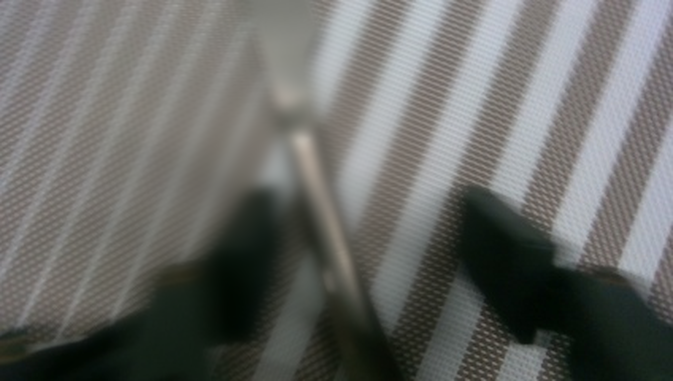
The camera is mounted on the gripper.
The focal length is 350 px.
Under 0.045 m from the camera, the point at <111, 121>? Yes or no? no
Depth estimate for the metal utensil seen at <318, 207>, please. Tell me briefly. Roughly 0.101 m.
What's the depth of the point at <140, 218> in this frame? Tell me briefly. Depth: 0.103 m.
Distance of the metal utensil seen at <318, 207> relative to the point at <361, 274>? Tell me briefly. Looks like 0.023 m.
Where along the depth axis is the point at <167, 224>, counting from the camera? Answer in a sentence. The depth is 0.103 m.
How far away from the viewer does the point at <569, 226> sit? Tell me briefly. Around 0.103 m.
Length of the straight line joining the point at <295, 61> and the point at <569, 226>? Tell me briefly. Somewhere around 0.097 m.
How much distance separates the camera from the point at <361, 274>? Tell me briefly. Roughly 0.101 m from the viewpoint.
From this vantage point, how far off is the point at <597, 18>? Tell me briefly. 0.108 m or so.
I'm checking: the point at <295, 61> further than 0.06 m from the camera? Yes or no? yes
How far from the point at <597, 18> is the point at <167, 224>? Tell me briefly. Straight line: 0.148 m.
